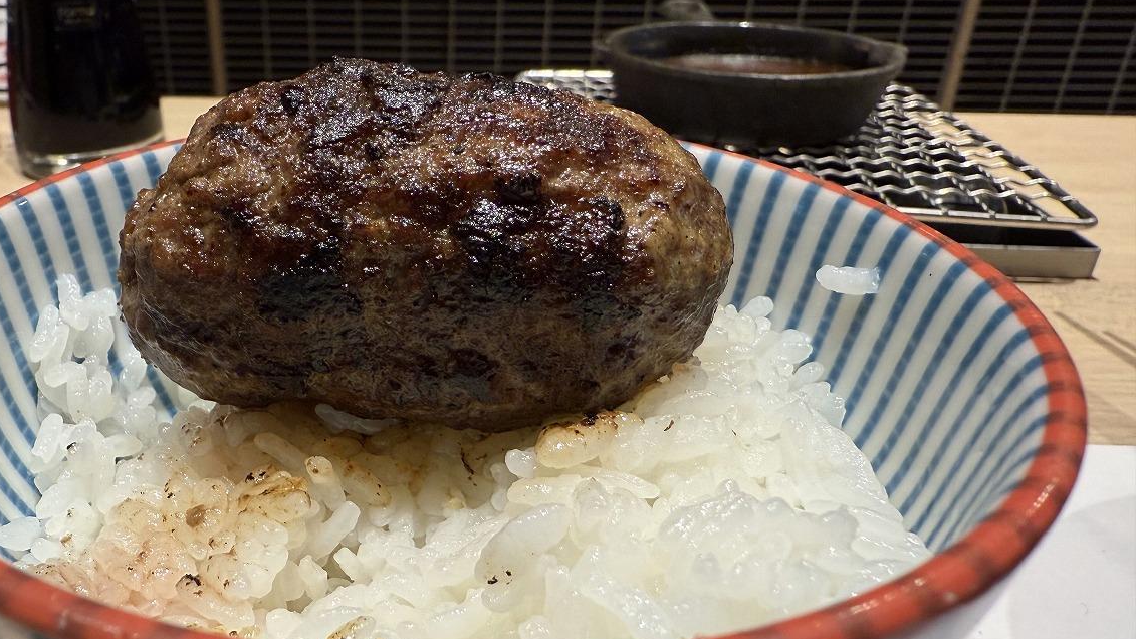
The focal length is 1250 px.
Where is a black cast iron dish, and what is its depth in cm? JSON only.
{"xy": [746, 91], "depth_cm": 47.0}
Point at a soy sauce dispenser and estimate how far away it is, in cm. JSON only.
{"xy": [69, 21], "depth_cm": 47.9}
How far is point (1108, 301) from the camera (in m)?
0.419
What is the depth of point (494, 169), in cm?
28.9
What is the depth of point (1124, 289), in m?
0.426
